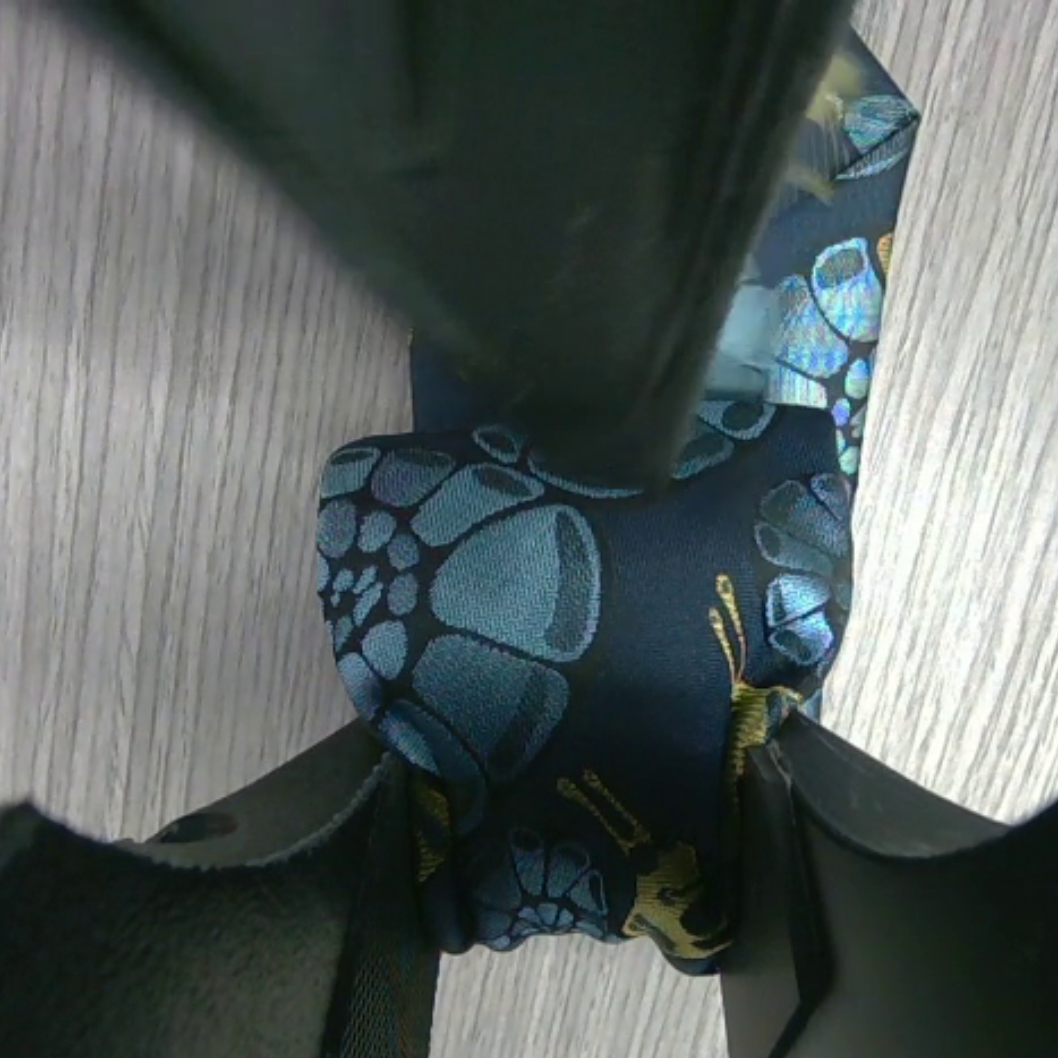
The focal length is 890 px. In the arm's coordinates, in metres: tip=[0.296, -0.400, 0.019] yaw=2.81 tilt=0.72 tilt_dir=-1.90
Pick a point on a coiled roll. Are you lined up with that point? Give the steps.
Coiled roll: at (562, 655)
Where the gripper would land if it went straight down: (589, 657)
Offset right in the image ≈ -0.003 m
Offset up in the image ≈ 0.017 m
Image right, in the arm's axes = (cos(yaw), sin(yaw)) = (cos(2.81), sin(2.81)) = (-0.946, 0.326)
Image up, in the arm's axes = (-sin(yaw), cos(yaw)) = (-0.326, -0.946)
Move = offset right * image right + offset up * image up = -0.003 * (-0.946, 0.326) + 0.017 * (-0.326, -0.946) = (-0.003, -0.017) m
Goal = tip + move = (0.296, -0.400) + (-0.003, -0.017) = (0.293, -0.417) m
Length of the move = sqrt((-0.003)^2 + (-0.017)^2) = 0.017 m
Lined up (within 0.02 m)? 0.017 < 0.02, so yes
